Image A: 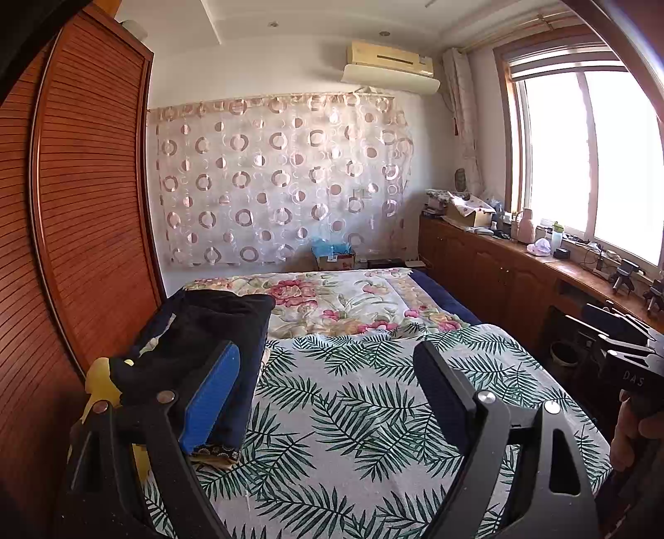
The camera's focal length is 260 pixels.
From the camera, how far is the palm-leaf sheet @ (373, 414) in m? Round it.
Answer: 0.3 m.
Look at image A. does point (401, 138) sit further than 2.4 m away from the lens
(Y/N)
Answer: N.
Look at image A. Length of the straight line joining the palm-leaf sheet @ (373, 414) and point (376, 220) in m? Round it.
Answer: 2.0 m.
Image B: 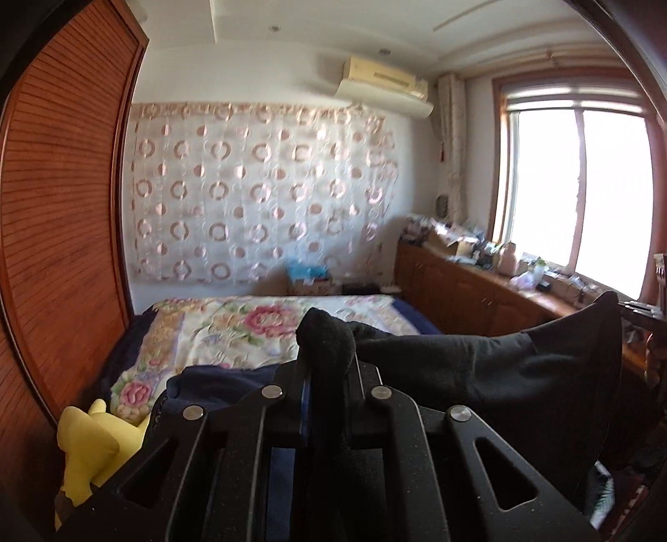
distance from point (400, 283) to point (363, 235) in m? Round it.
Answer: 0.6 m.
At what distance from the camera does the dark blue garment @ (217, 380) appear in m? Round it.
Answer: 0.3 m.
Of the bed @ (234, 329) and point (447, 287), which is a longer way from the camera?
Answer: Point (447, 287).
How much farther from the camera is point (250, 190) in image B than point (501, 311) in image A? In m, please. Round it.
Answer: 0.4 m.
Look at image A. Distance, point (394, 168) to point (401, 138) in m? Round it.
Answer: 0.3 m.
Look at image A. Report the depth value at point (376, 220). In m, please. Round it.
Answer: 2.1 m.
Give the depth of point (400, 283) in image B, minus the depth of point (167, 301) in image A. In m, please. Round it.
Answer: 1.1 m.
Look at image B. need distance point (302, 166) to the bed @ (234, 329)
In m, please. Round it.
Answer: 1.3 m.
